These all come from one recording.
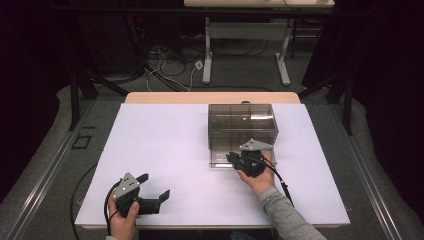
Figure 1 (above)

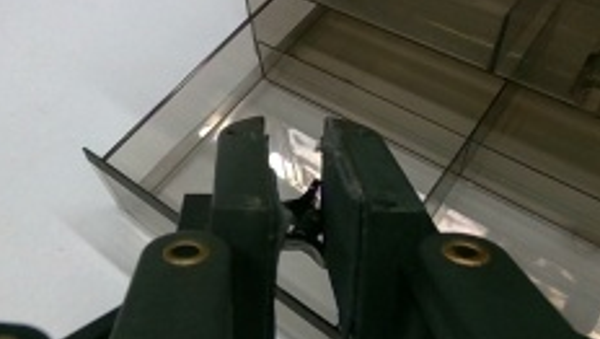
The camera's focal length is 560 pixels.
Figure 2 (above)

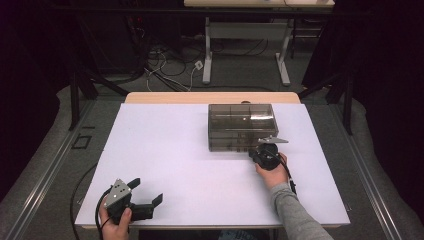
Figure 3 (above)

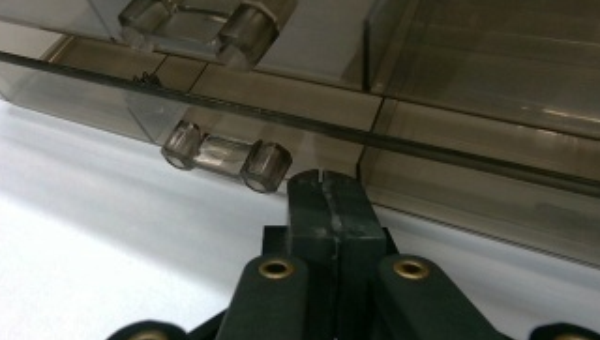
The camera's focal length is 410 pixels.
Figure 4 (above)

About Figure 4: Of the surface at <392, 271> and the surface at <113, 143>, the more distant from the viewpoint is the surface at <113, 143>.
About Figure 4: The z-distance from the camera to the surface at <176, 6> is nine centimetres.
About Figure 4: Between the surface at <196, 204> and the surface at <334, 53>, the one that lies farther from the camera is the surface at <196, 204>.
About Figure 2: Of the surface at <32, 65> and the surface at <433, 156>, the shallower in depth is the surface at <433, 156>.
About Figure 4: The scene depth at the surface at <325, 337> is seven centimetres.
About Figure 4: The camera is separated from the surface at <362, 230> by seven centimetres.
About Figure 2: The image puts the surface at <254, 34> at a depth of eighteen centimetres.
